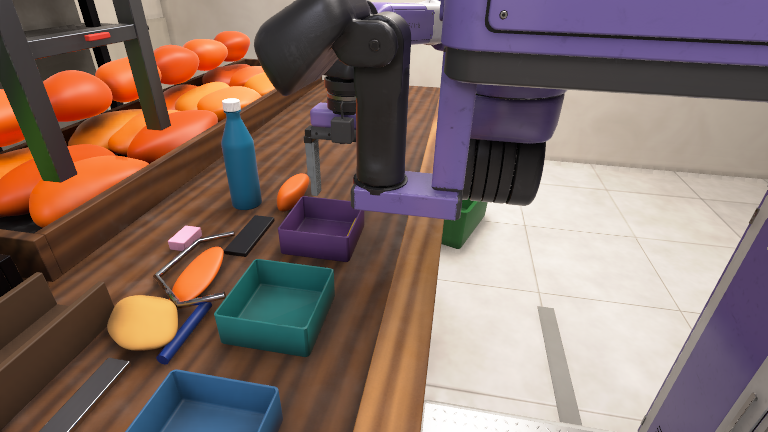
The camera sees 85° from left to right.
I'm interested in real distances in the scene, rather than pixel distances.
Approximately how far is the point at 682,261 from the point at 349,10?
2468 millimetres

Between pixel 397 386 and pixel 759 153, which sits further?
pixel 759 153

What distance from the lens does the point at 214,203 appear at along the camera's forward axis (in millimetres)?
854

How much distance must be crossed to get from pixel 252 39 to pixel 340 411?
10.938 ft

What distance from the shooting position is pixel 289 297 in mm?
611

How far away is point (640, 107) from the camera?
2.994 m

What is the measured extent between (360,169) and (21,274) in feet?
1.978

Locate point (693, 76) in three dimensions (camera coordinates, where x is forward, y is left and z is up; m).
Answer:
(0.269, -0.198, 0.089)

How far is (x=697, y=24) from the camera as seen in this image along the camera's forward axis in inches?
9.82

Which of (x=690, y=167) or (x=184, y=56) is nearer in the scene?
(x=184, y=56)

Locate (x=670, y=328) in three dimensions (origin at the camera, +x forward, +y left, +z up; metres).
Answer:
(1.760, -1.195, -0.469)

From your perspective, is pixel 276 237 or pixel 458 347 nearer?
pixel 276 237

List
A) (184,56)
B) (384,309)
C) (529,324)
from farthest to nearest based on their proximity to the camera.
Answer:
(529,324) → (184,56) → (384,309)

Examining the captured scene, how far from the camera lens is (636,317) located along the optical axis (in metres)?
1.811

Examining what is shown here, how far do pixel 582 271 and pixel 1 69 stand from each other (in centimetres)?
218.1

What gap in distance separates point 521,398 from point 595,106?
2.376m

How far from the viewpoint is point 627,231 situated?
241.6 centimetres

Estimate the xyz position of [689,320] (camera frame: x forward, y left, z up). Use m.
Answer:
(1.803, -1.306, -0.447)

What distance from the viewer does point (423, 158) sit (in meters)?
1.005

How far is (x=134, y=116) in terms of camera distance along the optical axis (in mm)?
1029

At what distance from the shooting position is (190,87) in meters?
1.278

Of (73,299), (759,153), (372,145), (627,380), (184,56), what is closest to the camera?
(372,145)

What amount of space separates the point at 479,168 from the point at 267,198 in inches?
19.99
